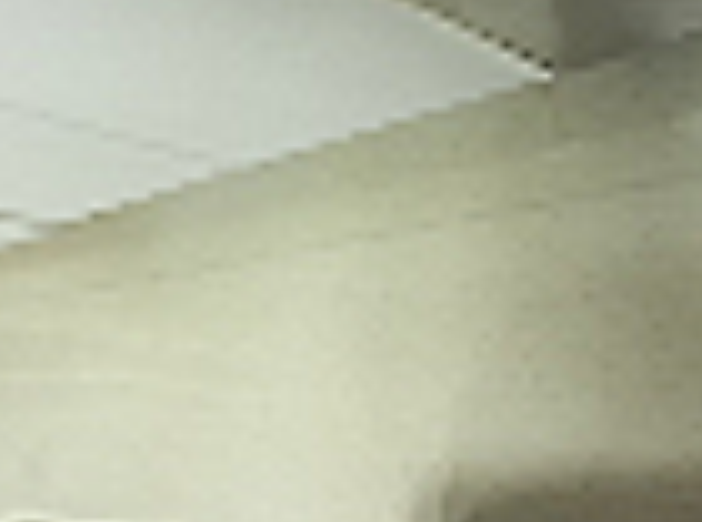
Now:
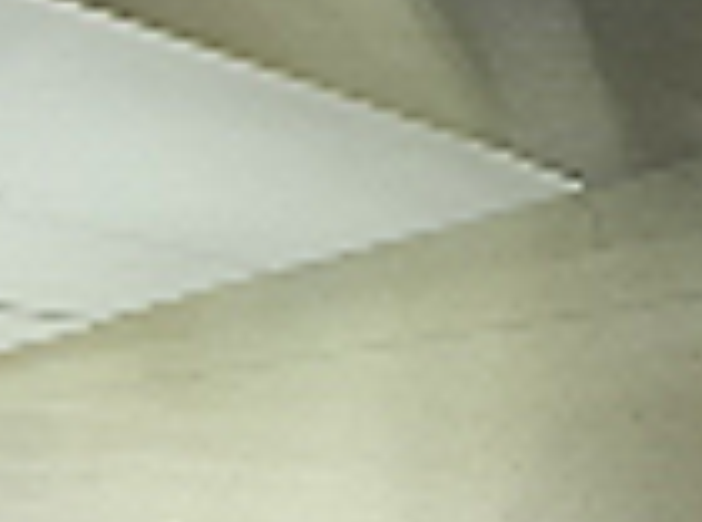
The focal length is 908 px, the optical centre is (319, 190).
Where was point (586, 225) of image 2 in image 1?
[549, 116]
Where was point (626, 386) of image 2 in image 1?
[581, 270]
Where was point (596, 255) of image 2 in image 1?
[556, 147]
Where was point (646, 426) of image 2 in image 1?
[599, 307]
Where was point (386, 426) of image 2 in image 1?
[347, 319]
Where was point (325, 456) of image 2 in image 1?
[287, 350]
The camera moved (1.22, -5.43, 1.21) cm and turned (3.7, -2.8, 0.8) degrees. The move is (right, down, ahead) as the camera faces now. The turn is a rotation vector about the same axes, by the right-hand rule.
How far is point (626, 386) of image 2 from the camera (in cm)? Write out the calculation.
In image 1: (581, 270)
Lens distortion: small
With the camera's turn undone = (581, 270) rotated by (-3.7, 2.8, -0.8) degrees = (634, 327)
Disparity in y = 327 - 386 = -59 px
Pixels from centre = 327 - 190 = 137 px
Depth = (focal length * move down - pixels from centre * move ahead) / disparity = (908 * (-5.43) - 137 * 1.21) / (-59) = (-4930.44 - 165.77) / (-59) = -5096.21 / (-59) = 86.4 cm
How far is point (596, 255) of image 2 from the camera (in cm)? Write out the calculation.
In image 1: (556, 147)
Lens distortion: small
With the camera's turn undone = (556, 147) rotated by (-3.7, 2.8, -0.8) degrees = (604, 202)
Disparity in y = 202 - 255 = -53 px
Pixels from centre = 202 - 190 = 12 px
Depth = (focal length * move down - pixels from centre * move ahead) / disparity = (908 * (-5.43) - 12 * 1.21) / (-53) = (-4930.44 - 14.52) / (-53) = -4944.96 / (-53) = 93.3 cm
